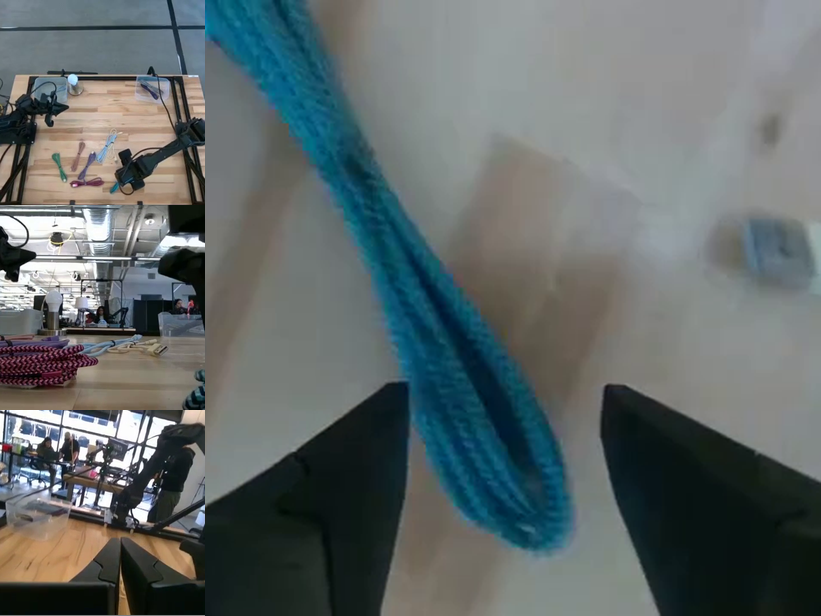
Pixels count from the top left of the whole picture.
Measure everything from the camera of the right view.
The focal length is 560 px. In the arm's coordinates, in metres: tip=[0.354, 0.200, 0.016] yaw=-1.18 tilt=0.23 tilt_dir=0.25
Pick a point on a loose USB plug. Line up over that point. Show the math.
Loose USB plug: pixel (782, 252)
Where the gripper would land: (502, 392)
Offset right in the picture ≈ 0.066 m
Offset up in the picture ≈ 0.030 m
Picture right, in the arm's axes = (cos(yaw), sin(yaw)) = (cos(-1.18), sin(-1.18)) = (0.381, -0.925)
Picture up, in the arm's axes = (-sin(yaw), cos(yaw)) = (0.925, 0.381)
Move = offset right · picture right + offset up · picture up = 0.066 · (0.381, -0.925) + 0.030 · (0.925, 0.381) = (0.053, -0.050) m
New position = tip + move = (0.354, 0.200) + (0.053, -0.050) = (0.407, 0.150) m
Distance to move = √(0.053² + (-0.050)²) = 0.073 m
Already lined up (within 0.02 m)? 0.073 ≥ 0.02, so no
